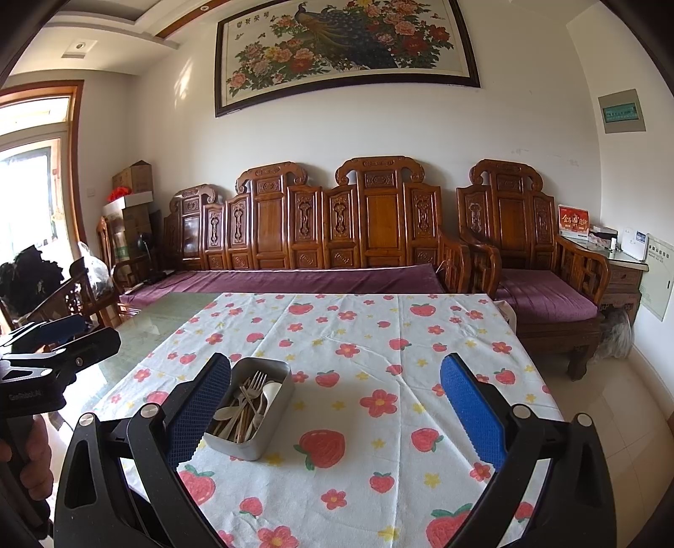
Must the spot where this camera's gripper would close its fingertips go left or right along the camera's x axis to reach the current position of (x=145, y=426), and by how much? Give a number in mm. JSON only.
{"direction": "left", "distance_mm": 60}

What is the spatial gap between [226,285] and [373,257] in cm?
87.1

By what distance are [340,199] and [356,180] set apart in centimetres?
15.0

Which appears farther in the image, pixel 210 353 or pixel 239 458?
pixel 210 353

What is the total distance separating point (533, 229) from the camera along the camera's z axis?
1.218 meters

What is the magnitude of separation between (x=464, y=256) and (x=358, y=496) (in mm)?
837

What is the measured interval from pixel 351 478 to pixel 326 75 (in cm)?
186.0

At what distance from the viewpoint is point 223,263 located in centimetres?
172.9

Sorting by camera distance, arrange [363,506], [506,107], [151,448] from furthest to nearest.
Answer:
1. [506,107]
2. [363,506]
3. [151,448]

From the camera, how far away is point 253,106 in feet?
4.659

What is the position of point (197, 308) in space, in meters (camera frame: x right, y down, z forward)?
(-0.526, 0.092, 0.887)

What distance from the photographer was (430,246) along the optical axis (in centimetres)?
140.7

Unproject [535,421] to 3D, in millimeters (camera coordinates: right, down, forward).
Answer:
(63, 43, 55)

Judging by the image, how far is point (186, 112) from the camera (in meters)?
1.503

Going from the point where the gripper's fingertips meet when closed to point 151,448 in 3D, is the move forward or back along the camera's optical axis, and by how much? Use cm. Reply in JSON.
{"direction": "back", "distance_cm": 8.2}

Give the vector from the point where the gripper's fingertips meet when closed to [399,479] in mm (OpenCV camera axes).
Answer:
(92, 245, 160)

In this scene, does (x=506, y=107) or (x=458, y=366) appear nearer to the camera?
(x=458, y=366)

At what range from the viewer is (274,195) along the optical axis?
1571 mm

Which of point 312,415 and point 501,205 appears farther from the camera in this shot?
point 501,205

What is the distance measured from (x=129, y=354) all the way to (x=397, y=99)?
1.797 m

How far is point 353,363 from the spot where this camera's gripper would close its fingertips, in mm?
456

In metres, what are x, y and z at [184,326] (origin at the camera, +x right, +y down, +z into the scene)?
(-0.508, 0.141, 0.762)

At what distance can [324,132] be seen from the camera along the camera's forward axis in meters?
1.414

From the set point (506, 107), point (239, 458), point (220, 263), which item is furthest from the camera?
point (220, 263)

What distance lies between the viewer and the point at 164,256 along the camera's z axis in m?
1.854

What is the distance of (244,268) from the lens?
5.559 feet

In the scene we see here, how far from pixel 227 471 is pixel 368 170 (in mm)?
1510
